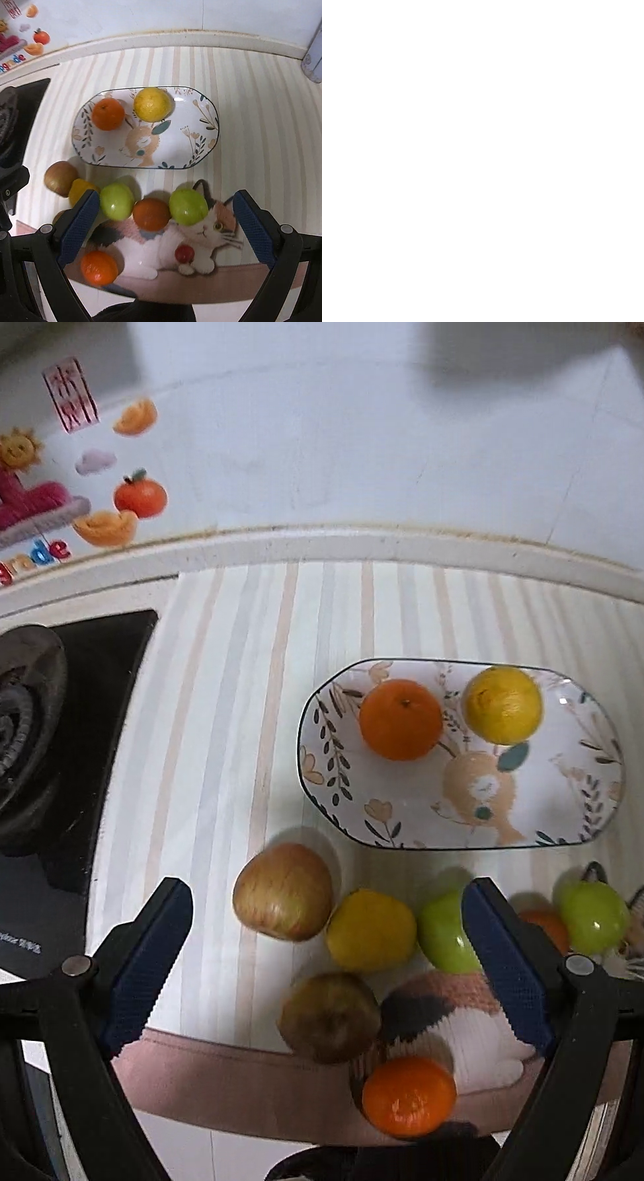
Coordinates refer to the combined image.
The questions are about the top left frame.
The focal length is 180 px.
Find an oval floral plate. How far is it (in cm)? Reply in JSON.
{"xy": [195, 125], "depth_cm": 31.7}
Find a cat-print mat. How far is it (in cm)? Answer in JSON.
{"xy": [195, 241], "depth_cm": 25.6}
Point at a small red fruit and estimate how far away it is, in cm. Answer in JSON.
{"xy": [184, 253], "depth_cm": 23.3}
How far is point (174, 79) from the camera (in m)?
0.370
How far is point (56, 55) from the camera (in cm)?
42.1
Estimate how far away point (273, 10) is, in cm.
26.5
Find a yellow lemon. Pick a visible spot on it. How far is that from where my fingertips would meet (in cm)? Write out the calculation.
Where the fingertips would meet: at (166, 191), depth ≈ 12.9 cm
Yellow lemon: at (152, 104), depth ≈ 28.2 cm
Ahead = object depth - fingertip depth = 28.2 - 12.9 = 15.3 cm
Right of the fingertips ≈ -2.2 cm
Down from the fingertips ≈ -9.6 cm
Distance = √(ahead² + right² + down²) = √(15.3² + (-2.2)² + (-9.6)²) = 18.2 cm
